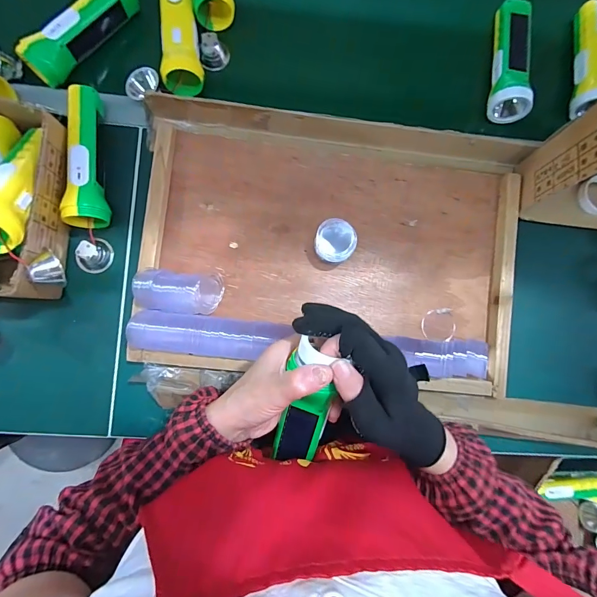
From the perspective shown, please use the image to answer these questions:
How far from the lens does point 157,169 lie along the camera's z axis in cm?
42.4

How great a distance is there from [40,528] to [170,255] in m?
0.29

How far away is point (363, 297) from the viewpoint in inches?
17.98

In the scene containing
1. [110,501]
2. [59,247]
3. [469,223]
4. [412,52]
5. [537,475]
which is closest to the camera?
[110,501]

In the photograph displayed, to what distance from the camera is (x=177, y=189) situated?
1.449 feet

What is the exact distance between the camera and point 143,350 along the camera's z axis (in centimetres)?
41.2

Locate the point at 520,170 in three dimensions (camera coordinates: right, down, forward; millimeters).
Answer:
(305, -177, 472)

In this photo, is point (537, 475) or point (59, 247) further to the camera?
point (537, 475)

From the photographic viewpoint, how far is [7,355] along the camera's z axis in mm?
424

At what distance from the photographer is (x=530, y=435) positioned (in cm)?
41.7

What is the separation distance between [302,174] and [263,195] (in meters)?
0.06

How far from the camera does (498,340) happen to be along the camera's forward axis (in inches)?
17.64

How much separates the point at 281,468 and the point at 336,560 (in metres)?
0.08

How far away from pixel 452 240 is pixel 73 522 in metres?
0.52

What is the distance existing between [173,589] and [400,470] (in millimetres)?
195

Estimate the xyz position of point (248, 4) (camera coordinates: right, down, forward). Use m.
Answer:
(-0.132, -0.784, 0.913)

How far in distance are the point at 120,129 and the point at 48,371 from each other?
1.061 ft

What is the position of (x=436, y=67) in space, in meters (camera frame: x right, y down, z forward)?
(0.357, -0.599, 0.886)

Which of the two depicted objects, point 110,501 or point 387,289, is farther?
point 387,289

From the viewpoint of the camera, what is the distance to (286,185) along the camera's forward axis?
458mm

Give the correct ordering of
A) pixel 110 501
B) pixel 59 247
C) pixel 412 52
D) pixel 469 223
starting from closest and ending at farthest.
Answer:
pixel 110 501
pixel 59 247
pixel 469 223
pixel 412 52

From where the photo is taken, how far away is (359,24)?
0.92 metres

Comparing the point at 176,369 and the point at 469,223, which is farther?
the point at 469,223
